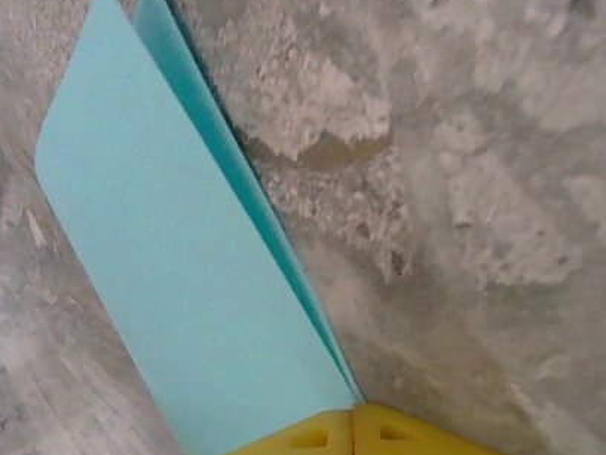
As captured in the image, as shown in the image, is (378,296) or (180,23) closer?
(378,296)

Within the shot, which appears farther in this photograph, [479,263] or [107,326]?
[107,326]

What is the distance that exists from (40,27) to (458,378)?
0.495 ft

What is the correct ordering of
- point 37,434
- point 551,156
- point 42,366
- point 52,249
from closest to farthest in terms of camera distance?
point 551,156, point 52,249, point 42,366, point 37,434

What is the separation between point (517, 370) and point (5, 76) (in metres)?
0.21

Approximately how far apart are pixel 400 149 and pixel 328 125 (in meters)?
0.01

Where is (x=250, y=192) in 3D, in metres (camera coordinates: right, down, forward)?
(-0.009, -0.006, 0.099)

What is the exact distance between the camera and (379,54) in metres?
0.07

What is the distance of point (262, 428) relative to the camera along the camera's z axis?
12.8 cm

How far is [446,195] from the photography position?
0.215 ft

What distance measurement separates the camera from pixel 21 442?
2.421 ft

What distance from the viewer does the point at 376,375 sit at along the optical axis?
88 mm

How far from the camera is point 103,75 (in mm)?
128

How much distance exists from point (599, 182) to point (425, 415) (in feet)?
0.15

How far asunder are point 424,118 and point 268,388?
0.239ft

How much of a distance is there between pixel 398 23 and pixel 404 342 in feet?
0.14

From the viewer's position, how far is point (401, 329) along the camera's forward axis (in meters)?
0.08

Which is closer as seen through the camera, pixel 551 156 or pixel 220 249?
pixel 551 156

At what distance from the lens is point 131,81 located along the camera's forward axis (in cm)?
11.7

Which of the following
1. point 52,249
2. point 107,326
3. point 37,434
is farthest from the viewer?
point 37,434

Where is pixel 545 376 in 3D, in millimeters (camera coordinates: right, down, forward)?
(27, 16, 62)

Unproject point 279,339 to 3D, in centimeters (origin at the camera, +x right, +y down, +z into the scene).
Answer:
(-0.4, 2.0, 10.7)

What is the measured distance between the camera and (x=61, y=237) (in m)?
0.22
